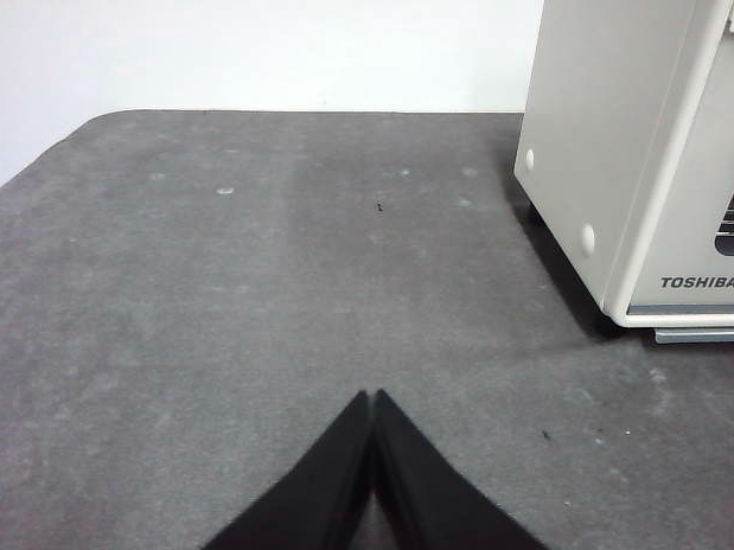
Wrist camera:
> How far does the camera sit from pixel 382,346?
(a) 25.3 in (b) 12.6 in
(b) 12.6 in
> Camera distance of pixel 45,170?
(a) 21.1 in (b) 83.2 in (c) 41.9 in
(a) 21.1 in
> Which is farther out, pixel 177,490 or pixel 298,535?
(a) pixel 177,490 (b) pixel 298,535
(a) pixel 177,490
> What's the depth of pixel 602,293 in this frame?
(a) 3.0 in (b) 11.8 in (c) 1.5 in (d) 6.0 in
(b) 11.8 in
> Would you say pixel 352,466 or pixel 159,269 is farther from the camera?
(a) pixel 352,466 (b) pixel 159,269
(b) pixel 159,269
> Between pixel 382,346 and pixel 177,490, what's the distance?
(a) 9.8 in (b) 18.3 in (c) 5.3 in
(c) 5.3 in
> From pixel 45,170, how far is pixel 298,535?
(a) 11.3 in (b) 22.6 in
(b) 22.6 in
